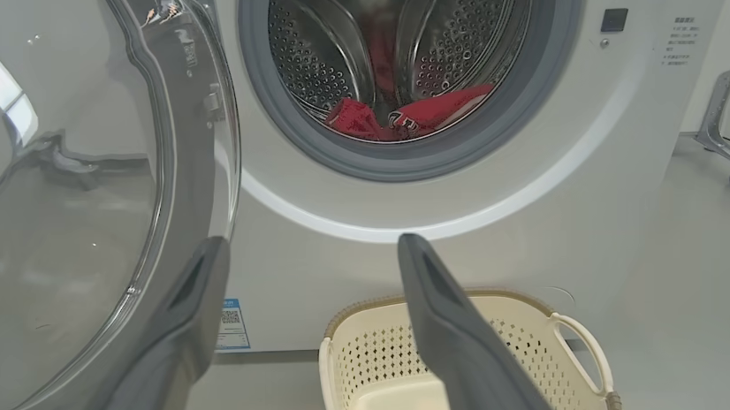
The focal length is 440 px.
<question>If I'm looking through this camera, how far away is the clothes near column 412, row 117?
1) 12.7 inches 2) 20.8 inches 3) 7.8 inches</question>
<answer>2)</answer>
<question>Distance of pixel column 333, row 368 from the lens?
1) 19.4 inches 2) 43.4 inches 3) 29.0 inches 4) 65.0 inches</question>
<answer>1)</answer>
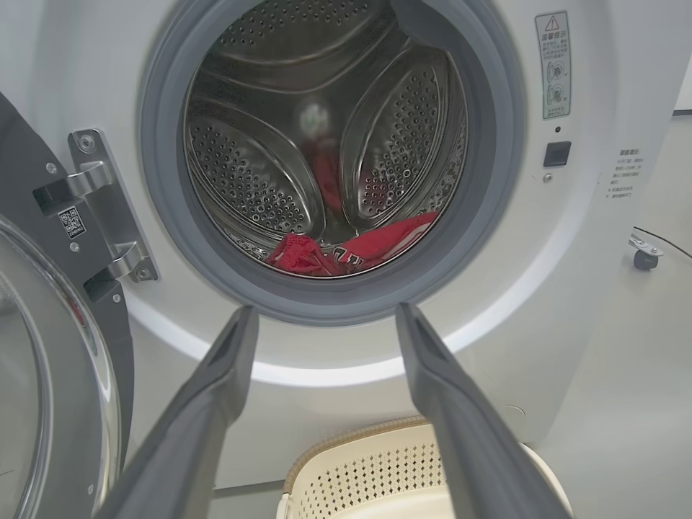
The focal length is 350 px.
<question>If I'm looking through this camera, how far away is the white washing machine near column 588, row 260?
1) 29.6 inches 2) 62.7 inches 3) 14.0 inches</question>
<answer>3)</answer>
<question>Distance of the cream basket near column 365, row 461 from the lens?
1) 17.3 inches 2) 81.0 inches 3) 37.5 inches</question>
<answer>1)</answer>
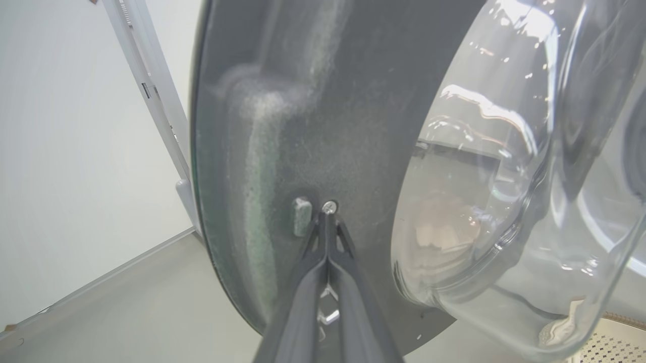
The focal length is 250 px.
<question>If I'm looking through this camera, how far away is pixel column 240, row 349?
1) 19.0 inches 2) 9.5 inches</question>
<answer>1)</answer>
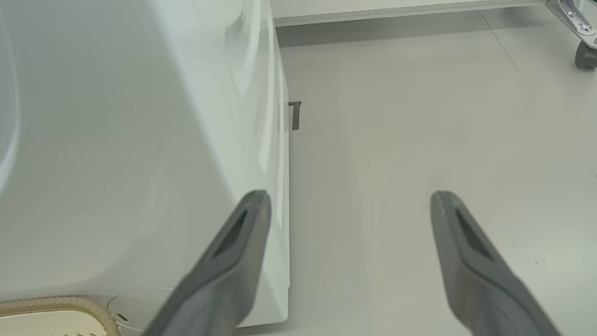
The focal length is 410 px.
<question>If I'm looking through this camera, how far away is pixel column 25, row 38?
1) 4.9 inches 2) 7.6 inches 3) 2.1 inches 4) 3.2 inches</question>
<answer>2)</answer>
